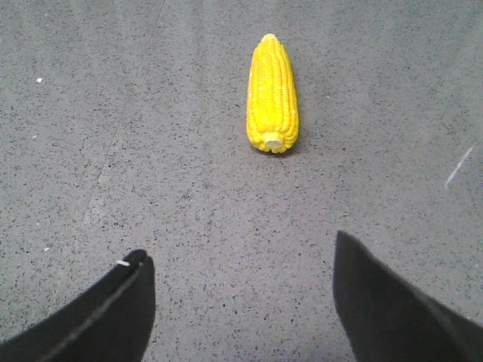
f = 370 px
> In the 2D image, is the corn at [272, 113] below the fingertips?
no
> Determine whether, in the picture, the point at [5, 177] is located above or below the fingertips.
above
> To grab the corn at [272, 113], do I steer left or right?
right
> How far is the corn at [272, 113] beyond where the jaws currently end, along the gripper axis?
~0.249 m
